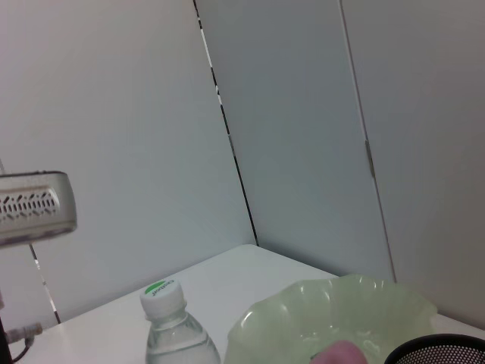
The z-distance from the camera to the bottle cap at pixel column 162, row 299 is 342 mm.
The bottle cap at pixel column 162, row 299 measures 30 mm across.
